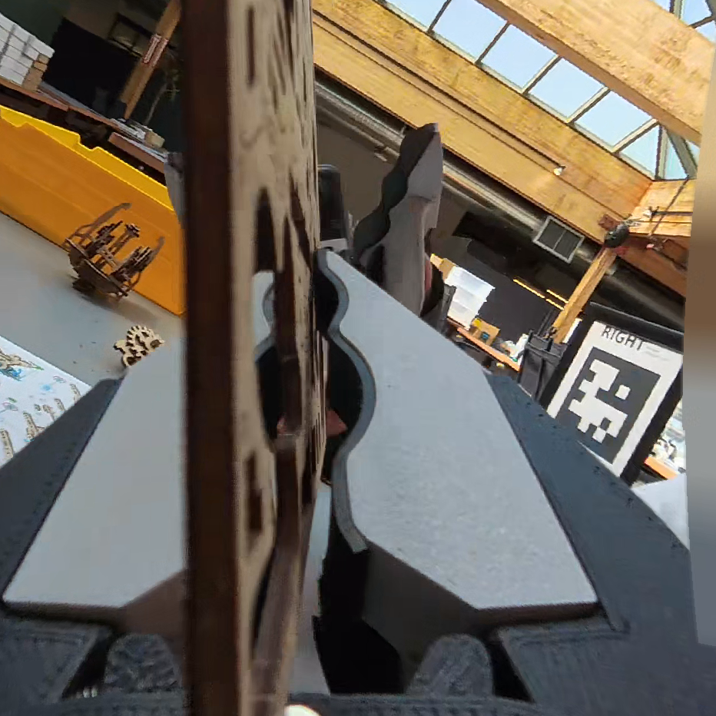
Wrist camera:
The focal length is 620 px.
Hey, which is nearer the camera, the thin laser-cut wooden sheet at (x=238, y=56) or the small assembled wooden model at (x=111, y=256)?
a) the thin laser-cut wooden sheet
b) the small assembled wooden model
a
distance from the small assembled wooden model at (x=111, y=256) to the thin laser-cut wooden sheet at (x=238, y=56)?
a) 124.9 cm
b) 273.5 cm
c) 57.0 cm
c
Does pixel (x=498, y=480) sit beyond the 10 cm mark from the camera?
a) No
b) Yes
a
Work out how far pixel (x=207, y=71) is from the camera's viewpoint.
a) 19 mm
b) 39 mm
b
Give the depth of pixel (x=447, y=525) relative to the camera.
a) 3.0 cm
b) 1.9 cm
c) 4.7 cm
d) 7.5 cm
d
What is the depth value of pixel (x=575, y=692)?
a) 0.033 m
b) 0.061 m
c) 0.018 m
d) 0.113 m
b
